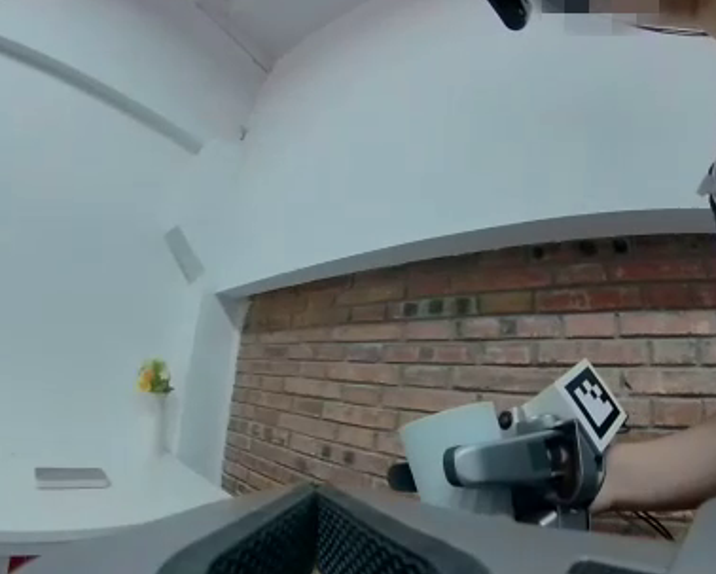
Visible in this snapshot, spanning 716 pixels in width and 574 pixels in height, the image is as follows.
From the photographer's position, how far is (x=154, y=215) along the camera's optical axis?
100.6cm

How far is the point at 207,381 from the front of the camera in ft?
3.04

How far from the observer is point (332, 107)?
103.7 cm

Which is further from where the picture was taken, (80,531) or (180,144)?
(180,144)

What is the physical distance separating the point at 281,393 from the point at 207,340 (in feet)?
1.22

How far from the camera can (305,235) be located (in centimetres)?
84.3

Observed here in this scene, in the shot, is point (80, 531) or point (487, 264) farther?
point (487, 264)

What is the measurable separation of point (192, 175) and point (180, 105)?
1.151 feet

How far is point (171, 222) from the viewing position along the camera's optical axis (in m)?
1.02

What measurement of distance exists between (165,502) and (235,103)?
1791mm

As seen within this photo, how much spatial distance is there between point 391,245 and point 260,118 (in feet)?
3.89

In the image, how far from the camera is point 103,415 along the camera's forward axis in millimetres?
691

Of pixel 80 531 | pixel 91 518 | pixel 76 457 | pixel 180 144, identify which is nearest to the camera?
pixel 80 531

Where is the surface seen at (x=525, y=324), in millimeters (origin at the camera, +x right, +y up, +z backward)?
(363, -69, -586)

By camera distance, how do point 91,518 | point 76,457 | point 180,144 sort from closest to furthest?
point 91,518, point 76,457, point 180,144

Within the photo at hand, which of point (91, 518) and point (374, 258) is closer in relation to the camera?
point (91, 518)

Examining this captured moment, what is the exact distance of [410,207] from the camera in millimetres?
684

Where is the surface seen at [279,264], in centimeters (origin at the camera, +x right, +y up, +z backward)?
(-23.8, 7.4, -86.3)

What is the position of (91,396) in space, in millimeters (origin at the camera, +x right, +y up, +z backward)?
(-913, -338, -678)

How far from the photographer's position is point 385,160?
78.3 centimetres

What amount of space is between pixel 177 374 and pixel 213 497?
1.698 feet

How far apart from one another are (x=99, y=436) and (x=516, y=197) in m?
1.39

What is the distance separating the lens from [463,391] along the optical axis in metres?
0.59
